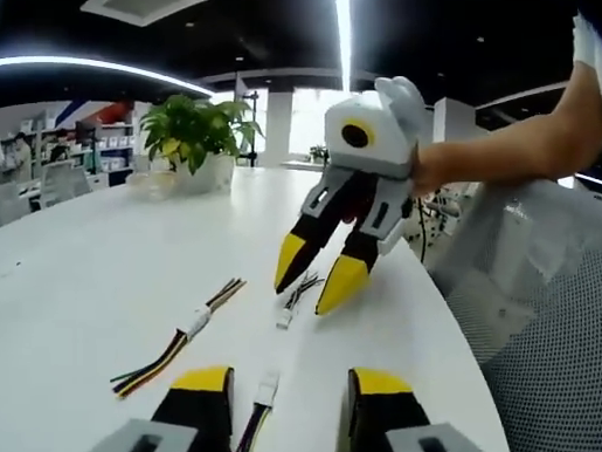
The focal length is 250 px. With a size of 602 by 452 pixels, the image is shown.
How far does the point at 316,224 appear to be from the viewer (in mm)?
209

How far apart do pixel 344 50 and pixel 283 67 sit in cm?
169.6

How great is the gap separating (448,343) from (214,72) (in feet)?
18.65

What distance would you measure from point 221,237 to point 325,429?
30.7cm

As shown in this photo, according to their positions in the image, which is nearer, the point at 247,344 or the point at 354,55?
the point at 247,344

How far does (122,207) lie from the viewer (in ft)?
1.75

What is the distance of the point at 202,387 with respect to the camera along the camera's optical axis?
8.1 cm

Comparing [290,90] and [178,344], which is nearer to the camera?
[178,344]

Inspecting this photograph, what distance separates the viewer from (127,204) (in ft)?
1.87

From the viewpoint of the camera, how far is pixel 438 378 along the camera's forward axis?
127 millimetres

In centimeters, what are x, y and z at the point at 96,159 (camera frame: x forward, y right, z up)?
(280.7, -317.5, 116.8)

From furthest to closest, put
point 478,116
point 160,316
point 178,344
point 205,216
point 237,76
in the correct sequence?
point 478,116, point 237,76, point 205,216, point 160,316, point 178,344

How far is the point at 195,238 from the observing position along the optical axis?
34.5 cm

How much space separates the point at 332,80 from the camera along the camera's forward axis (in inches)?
189.02

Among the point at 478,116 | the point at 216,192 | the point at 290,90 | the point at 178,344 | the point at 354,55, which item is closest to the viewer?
the point at 178,344

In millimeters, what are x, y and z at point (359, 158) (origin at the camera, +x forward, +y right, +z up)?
(207, 51, 59)

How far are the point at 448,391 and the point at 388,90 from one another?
0.23 meters

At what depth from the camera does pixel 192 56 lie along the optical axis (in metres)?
3.45

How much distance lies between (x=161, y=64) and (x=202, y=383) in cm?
538.4

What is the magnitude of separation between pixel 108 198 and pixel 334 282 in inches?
34.19

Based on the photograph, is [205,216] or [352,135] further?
[205,216]

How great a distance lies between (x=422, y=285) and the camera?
26.2 centimetres

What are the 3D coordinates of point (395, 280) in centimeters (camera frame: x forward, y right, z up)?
(26.9, 11.1, -6.1)
